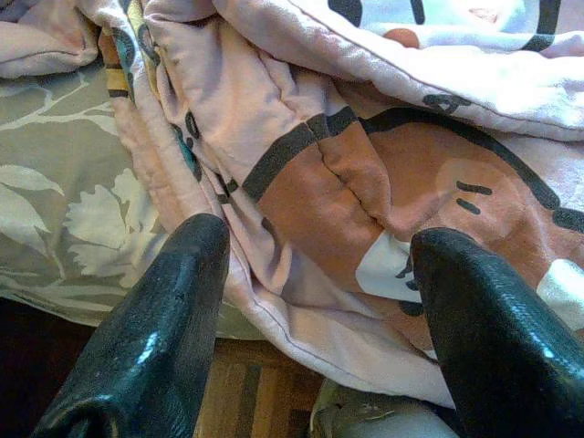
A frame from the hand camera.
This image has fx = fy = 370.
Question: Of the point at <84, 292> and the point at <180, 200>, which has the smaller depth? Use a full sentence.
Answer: Comparing how far the point at <84, 292> and the point at <180, 200> are from the camera, the nearer is the point at <180, 200>.

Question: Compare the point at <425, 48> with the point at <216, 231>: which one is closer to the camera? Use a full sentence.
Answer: Of the point at <425, 48> and the point at <216, 231>, nearest the camera position is the point at <216, 231>.

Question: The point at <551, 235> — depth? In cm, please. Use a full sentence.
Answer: In this image, the depth of the point at <551, 235> is roughly 17.2 cm.

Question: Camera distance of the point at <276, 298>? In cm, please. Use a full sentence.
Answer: From where the picture was taken, the point at <276, 298> is about 18.1 cm away.

